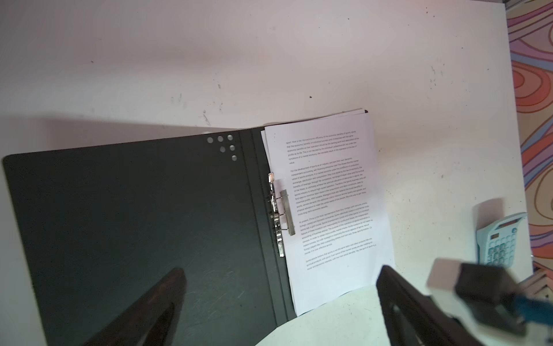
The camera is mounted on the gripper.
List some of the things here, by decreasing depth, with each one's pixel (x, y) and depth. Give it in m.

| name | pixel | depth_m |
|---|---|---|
| white printed paper | [327, 167] | 0.351 |
| black ring binder | [98, 226] | 0.246 |

